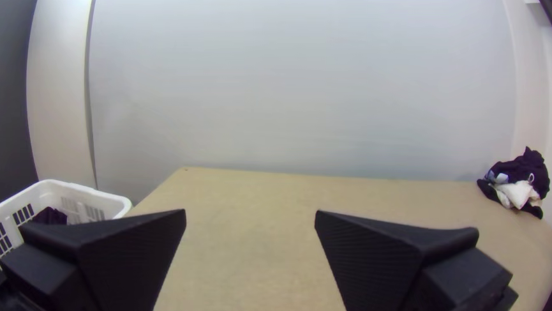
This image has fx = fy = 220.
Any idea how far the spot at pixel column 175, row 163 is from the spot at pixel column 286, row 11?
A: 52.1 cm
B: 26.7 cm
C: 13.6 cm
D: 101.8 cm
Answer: A: 52.1 cm
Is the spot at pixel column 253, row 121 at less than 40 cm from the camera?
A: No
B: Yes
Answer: A: No
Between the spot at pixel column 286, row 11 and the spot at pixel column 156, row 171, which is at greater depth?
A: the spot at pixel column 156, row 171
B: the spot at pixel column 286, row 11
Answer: A: the spot at pixel column 156, row 171
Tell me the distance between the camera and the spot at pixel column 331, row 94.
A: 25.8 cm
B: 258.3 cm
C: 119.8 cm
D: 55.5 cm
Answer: D: 55.5 cm
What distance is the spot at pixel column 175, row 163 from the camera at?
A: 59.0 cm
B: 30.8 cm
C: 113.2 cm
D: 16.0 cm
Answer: A: 59.0 cm
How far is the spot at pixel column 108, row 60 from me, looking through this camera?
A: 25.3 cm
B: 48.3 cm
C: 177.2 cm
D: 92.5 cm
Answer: B: 48.3 cm
